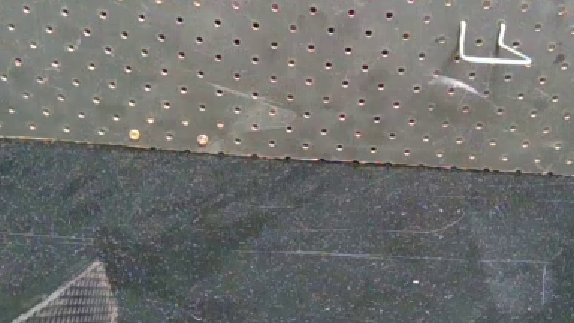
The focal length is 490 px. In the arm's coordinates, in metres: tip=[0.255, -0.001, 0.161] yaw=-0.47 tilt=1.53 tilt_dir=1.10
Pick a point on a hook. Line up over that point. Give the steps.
Hook: at (489, 60)
Where the gripper would land: below the image
Offset right in the image ≈ 0.099 m
Offset up in the image ≈ 0.256 m
Image right, in the arm's axes = (cos(yaw), sin(yaw)) = (cos(-0.47), sin(-0.47)) = (0.892, -0.453)
Image up, in the arm's axes = (-sin(yaw), cos(yaw)) = (0.453, 0.892)
Move = offset right × image right + offset up × image up = 0.099 × (0.892, -0.453) + 0.256 × (0.453, 0.892) = (0.204, 0.184) m
Target = tip + move = (0.255, -0.001) + (0.204, 0.184) = (0.459, 0.183) m
Length of the move = √(0.204² + 0.184²) = 0.275 m
Lined up before the move (within 0.02 m)? 0.275 ≥ 0.02, so no
